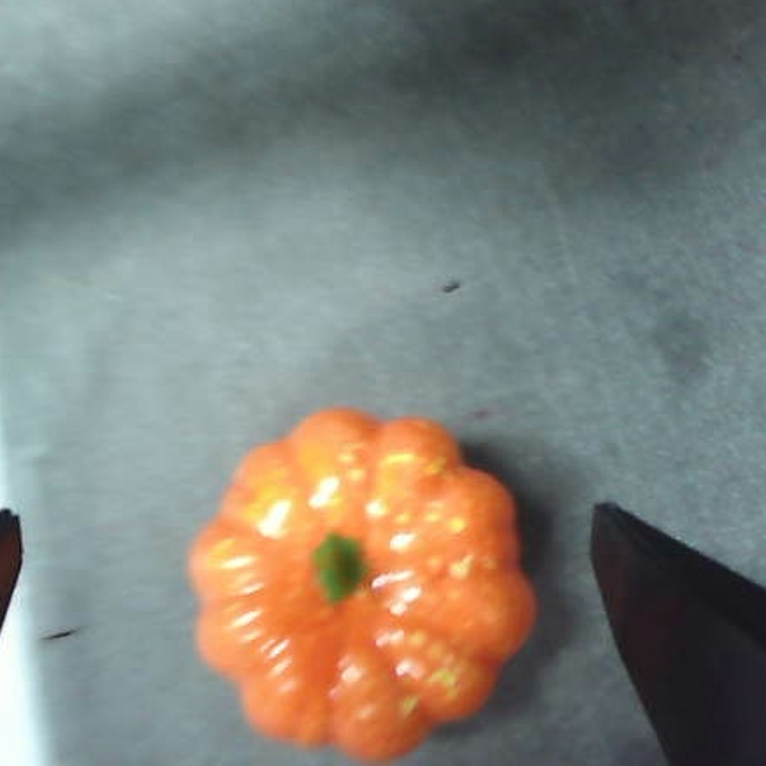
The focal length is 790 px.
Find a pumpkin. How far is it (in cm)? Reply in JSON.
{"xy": [359, 584], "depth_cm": 18.1}
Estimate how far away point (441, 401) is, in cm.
23.9
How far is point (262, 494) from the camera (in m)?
0.19
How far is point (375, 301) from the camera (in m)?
0.25
